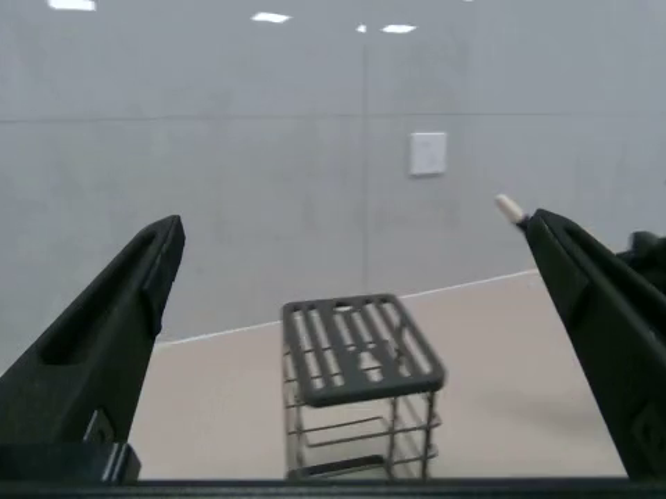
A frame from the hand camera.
Please tell me the depth of the spot at <17, 307> as seen from the camera. Answer in m. Roughly is fine. Number only.
Answer: 0.67
Please tell me the depth of the spot at <229, 64> as seen from the camera. Answer in m. Roughly is fine. Number only.
Answer: 0.74
Please tell me the depth of the spot at <516, 438> as seen from the camera. Answer in m. Roughly is fine. Number only.
Answer: 0.56
Please tell me the depth of the spot at <176, 38> as seen from the camera. Answer in m. Roughly is fine. Number only.
Answer: 0.69
Please tell me the depth of the spot at <111, 280> as seen from the camera. Answer in m. Roughly is fine. Number only.
Answer: 0.10
Please tell me the depth of the spot at <154, 286> as seen from the camera. Answer in m. Roughly is fine. Number only.
Answer: 0.11
What is the distance between the camera and the spot at <104, 221>? Answer in m. Roughly is fine. Number only.
Answer: 0.70
need distance the spot at <104, 221> to the spot at <111, 280>
Answer in m. Roughly is fine. Number only.
Answer: 0.68
